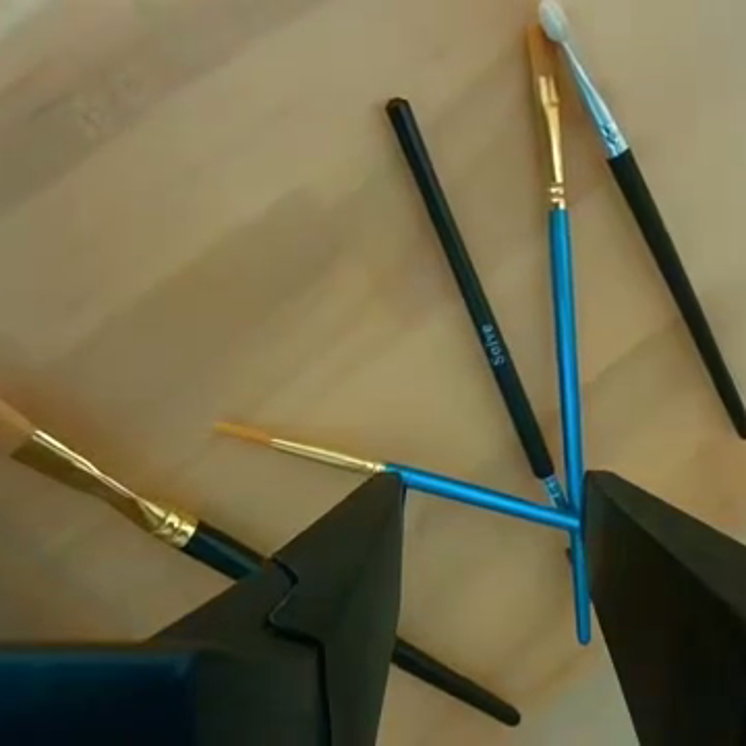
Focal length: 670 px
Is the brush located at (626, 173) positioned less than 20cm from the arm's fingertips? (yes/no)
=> yes
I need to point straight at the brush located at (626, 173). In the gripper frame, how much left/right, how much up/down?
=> 3.7cm to the right / 4.7cm up
